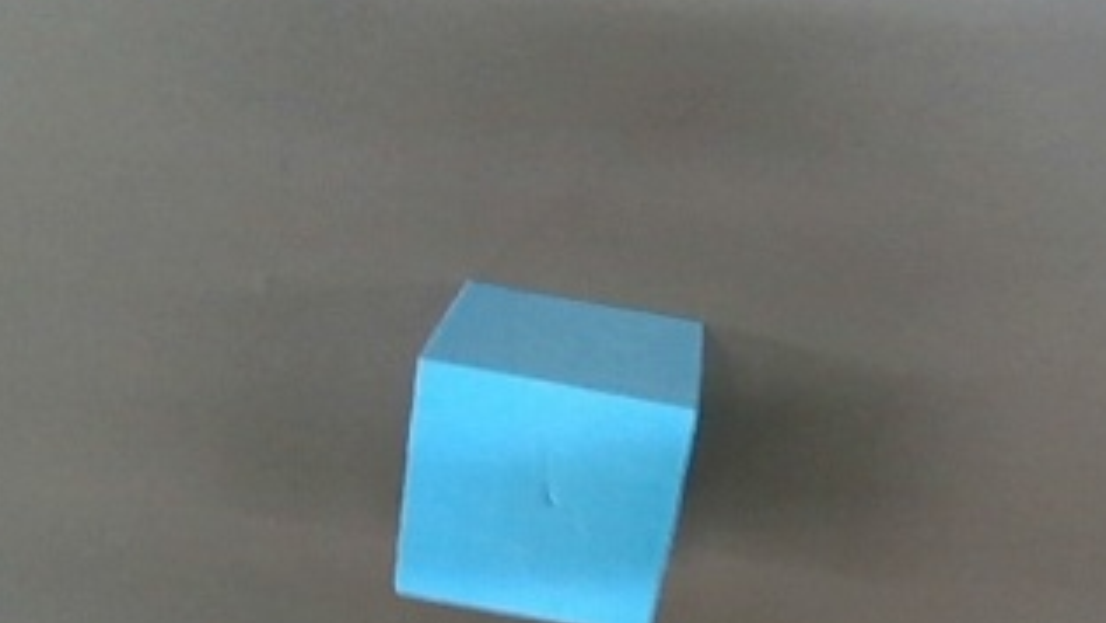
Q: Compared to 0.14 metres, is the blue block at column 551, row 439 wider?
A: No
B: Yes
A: A: No
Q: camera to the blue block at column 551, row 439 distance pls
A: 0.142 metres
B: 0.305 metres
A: B: 0.305 metres
